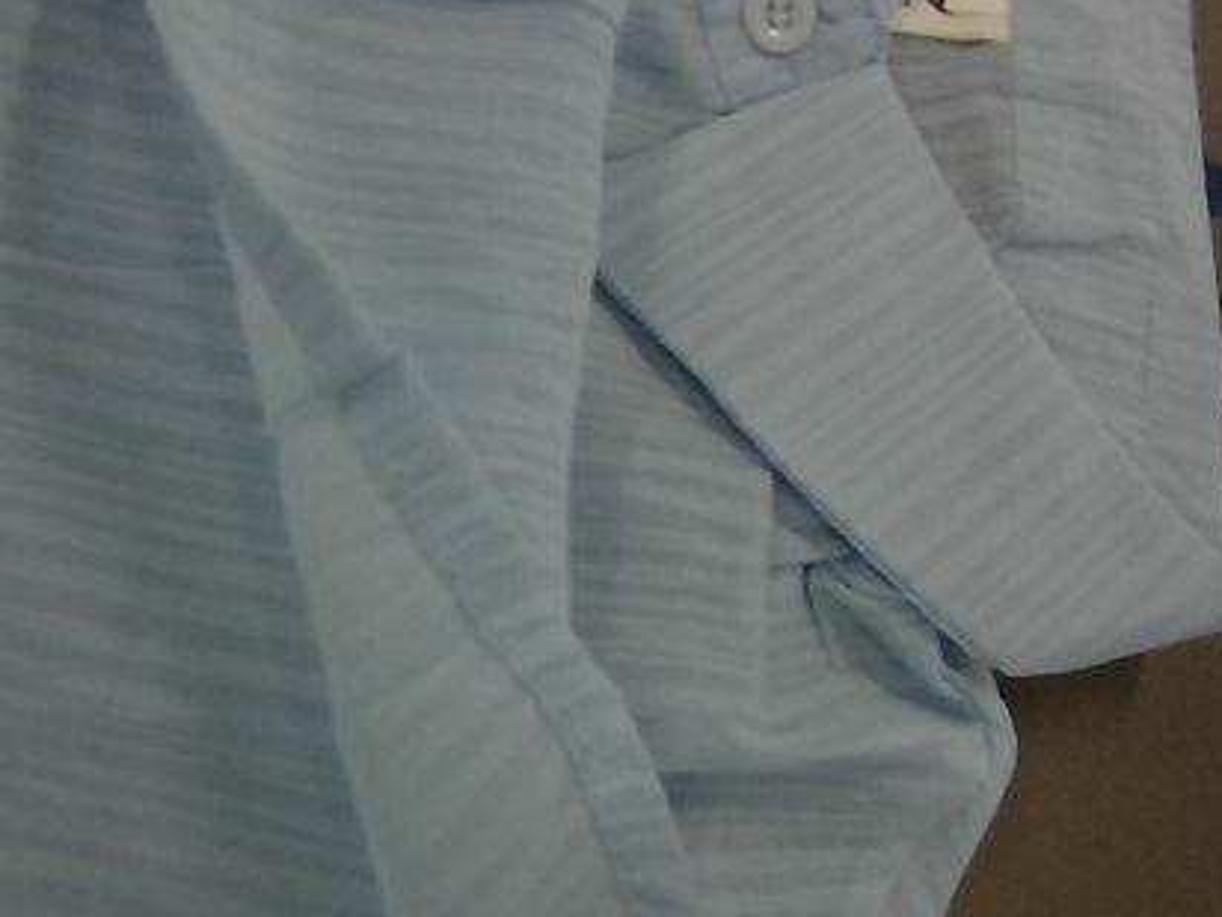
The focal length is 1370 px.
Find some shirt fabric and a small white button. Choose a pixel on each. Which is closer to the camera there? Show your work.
Shirt fabric: at (333, 482), depth ≈ 17.5 cm
Small white button: at (781, 7), depth ≈ 21.9 cm
Compare the depths: 17.5 < 21.9
Answer: shirt fabric
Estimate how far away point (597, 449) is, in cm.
19.6
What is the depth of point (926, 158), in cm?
22.2
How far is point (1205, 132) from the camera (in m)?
0.246
